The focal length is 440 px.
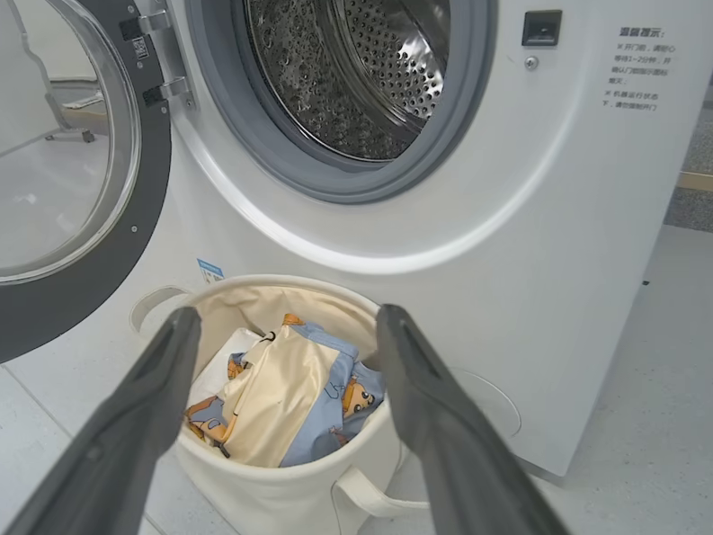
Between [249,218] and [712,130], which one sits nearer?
[249,218]

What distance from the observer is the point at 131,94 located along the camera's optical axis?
1.475 ft

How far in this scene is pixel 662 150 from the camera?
29.3cm

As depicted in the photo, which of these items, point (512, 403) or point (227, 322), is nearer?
point (512, 403)

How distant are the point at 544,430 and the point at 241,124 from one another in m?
0.475

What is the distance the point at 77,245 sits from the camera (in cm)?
42.4

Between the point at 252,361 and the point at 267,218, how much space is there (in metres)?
0.219

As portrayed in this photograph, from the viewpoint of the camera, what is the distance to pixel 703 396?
2.036 ft

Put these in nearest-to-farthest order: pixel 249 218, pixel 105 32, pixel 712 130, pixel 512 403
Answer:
pixel 105 32 < pixel 512 403 < pixel 249 218 < pixel 712 130

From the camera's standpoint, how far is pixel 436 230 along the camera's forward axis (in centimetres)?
44.4

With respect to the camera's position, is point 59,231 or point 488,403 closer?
point 59,231

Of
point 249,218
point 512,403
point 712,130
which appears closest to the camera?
point 512,403

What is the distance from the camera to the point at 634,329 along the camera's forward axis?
28.14 inches

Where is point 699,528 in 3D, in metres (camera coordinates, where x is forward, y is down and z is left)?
(0.494, 0.267, -0.351)

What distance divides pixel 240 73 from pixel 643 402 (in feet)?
2.166

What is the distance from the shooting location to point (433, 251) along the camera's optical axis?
45.5 cm

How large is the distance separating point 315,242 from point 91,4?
1.155 feet

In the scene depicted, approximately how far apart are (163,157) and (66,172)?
11.9cm

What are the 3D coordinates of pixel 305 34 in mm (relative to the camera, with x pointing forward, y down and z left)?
(620, -335, 73)

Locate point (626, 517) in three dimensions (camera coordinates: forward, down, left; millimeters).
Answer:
(507, 265, -284)

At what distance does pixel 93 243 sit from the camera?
1.437ft

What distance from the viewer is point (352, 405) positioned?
1.376 ft

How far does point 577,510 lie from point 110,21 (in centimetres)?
72.1
